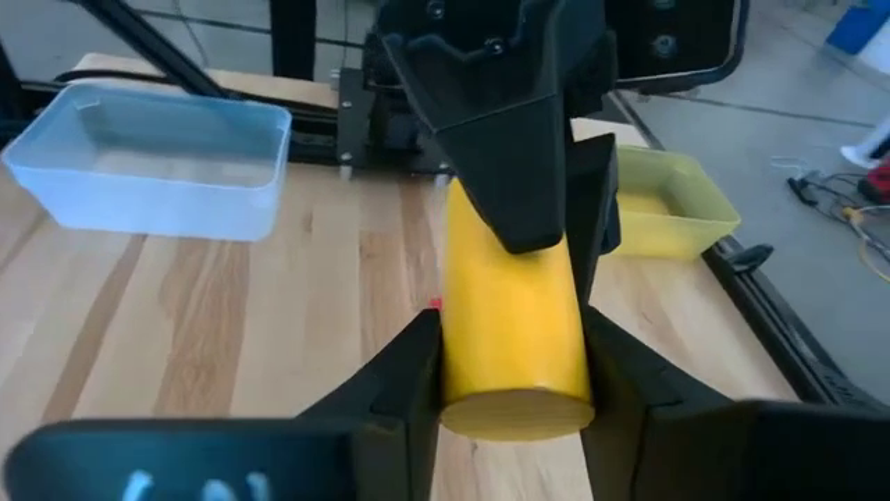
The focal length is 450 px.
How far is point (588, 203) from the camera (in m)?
0.15
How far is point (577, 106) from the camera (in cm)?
17.2
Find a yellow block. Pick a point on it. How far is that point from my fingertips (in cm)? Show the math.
Where the fingertips would meet: at (491, 329), depth: about 10.9 cm
Yellow block: at (515, 362), depth: about 8.0 cm
Ahead = object depth - fingertip depth = 8.0 - 10.9 = -2.9 cm
Right of the fingertips: about 0.2 cm
Down from the fingertips: about 0.1 cm
Total distance = sqrt(ahead^2 + right^2 + down^2) = sqrt((-2.9)^2 + 0.2^2 + 0.1^2) = 2.9 cm
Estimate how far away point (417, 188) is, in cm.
51.2
